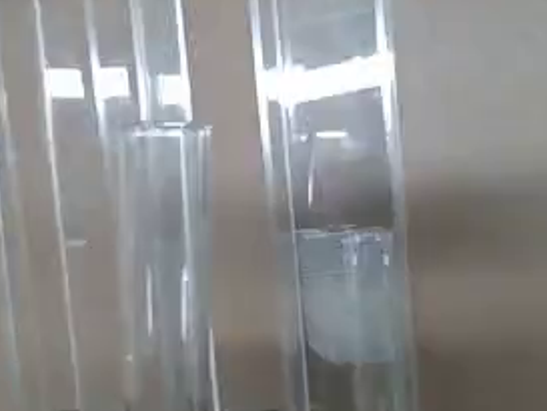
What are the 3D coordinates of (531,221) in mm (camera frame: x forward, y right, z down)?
(273, 88, 6)

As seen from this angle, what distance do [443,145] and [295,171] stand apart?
53mm

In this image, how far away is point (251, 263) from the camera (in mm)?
290

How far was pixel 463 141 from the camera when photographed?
274mm

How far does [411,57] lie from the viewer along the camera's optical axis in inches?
10.84

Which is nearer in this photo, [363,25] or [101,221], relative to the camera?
[363,25]

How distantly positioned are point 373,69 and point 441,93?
0.082ft

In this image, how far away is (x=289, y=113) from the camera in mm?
284

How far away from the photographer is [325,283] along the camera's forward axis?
287 millimetres

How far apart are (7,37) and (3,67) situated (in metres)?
0.012

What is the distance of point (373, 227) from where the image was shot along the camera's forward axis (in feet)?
0.925

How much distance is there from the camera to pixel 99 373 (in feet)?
0.996

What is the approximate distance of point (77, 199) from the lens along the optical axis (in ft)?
0.983

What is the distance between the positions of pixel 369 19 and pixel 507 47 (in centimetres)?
4.8

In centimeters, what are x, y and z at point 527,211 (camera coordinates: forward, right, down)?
(27.3, 8.7, 0.2)

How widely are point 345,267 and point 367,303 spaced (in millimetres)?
15

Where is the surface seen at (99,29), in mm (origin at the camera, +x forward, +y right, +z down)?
(292, -67, -67)

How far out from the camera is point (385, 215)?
0.281 m

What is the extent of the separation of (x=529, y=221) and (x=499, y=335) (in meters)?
0.041
